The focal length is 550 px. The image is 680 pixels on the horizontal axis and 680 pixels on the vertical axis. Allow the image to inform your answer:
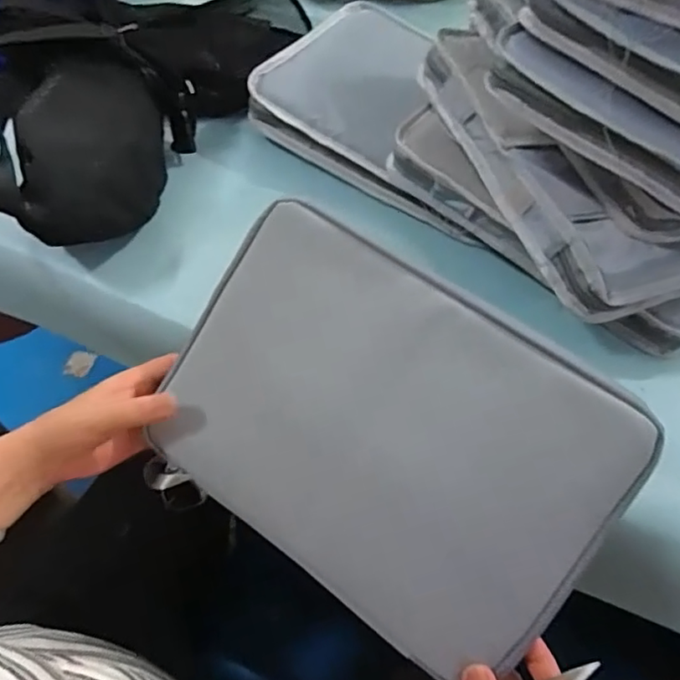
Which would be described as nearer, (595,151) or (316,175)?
(595,151)

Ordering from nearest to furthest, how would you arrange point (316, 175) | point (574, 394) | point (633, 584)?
1. point (574, 394)
2. point (633, 584)
3. point (316, 175)

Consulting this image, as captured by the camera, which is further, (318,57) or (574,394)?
(318,57)

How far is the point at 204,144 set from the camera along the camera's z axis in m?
0.60

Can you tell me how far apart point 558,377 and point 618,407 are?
0.04 m

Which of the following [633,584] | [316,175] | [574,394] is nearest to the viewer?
[574,394]

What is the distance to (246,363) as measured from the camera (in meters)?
0.41

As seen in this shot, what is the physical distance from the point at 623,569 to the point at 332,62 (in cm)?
56.2

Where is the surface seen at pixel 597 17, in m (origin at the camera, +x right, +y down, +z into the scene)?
(0.180, -0.225, 0.384)

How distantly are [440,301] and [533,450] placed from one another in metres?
0.11

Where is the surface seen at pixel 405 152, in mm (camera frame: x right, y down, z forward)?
(59, -168, 494)

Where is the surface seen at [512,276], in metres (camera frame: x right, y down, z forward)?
(0.161, -0.059, 0.513)

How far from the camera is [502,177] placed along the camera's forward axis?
471 mm

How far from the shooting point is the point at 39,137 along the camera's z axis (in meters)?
0.45

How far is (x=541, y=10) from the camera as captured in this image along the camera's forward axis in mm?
402

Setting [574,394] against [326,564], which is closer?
[574,394]

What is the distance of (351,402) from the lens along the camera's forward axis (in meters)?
0.39

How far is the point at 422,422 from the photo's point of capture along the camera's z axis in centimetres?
37.8

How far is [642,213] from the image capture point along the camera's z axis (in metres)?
0.42

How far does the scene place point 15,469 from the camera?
1.299ft

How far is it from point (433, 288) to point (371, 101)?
0.881 ft

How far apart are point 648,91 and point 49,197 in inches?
17.54
